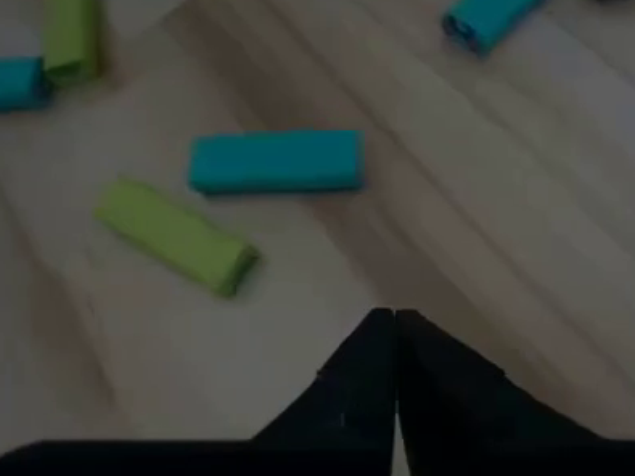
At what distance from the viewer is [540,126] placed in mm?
218

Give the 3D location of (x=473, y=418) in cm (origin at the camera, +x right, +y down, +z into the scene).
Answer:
(1.9, 2.1, 6.0)

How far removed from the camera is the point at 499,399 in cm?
6.5

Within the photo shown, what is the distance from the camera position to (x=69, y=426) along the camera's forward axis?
0.217m

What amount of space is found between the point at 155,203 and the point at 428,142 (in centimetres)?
12.3

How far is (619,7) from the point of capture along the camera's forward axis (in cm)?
23.0

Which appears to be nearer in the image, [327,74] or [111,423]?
[111,423]

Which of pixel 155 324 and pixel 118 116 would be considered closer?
pixel 155 324

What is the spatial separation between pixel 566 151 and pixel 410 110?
2.73 inches

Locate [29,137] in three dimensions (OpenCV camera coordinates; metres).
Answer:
(-0.149, -0.052, 0.277)

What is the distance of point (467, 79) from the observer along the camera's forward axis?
0.234 m

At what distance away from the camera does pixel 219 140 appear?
235mm

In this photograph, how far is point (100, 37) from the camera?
0.292 meters

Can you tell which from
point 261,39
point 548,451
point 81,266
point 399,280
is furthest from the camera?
point 261,39

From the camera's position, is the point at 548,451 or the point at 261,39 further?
the point at 261,39

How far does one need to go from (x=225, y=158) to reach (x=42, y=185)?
102 millimetres

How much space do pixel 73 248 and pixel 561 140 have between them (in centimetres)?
22.4

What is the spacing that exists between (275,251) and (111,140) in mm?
108

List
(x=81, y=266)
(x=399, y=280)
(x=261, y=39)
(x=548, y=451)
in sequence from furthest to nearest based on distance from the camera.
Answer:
(x=261, y=39) > (x=81, y=266) > (x=399, y=280) > (x=548, y=451)

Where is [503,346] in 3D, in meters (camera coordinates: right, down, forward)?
(0.070, 0.041, 0.191)

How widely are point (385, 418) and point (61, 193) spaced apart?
24.2cm

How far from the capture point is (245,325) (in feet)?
0.708

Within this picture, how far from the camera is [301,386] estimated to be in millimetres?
202
